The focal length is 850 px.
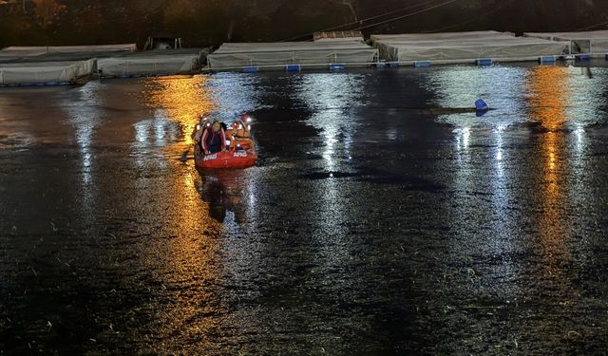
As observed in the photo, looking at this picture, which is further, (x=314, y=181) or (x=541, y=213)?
(x=314, y=181)

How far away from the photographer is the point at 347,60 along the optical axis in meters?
40.1

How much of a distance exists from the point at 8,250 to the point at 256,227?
372 centimetres

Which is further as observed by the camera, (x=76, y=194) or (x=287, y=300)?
(x=76, y=194)

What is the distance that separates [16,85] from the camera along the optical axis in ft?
122

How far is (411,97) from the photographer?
2916cm

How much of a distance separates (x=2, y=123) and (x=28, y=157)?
21.7 ft

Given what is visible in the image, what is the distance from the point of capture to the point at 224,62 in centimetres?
4072

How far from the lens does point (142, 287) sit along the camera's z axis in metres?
10.6

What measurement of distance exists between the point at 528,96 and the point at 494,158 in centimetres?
1039

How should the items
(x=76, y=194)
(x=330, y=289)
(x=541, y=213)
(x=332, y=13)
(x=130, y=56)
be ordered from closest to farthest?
(x=330, y=289), (x=541, y=213), (x=76, y=194), (x=130, y=56), (x=332, y=13)

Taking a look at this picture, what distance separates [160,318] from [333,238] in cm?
372

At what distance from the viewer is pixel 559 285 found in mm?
10117

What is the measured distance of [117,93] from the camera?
1321 inches

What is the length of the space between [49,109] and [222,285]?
67.5ft

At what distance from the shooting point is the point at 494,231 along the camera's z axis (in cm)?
1259

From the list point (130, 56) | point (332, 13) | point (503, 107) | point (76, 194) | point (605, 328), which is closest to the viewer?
point (605, 328)

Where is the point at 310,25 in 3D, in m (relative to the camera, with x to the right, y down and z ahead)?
(0.40, -9.83, 54.41)

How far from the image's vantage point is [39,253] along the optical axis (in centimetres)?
1225

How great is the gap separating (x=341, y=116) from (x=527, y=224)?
505 inches

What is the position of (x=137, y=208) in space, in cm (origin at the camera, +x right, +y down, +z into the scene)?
(-294, 54, 1491)

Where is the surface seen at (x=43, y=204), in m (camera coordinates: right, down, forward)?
(-4.74, 0.48, 15.41)

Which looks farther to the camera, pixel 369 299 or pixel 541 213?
pixel 541 213
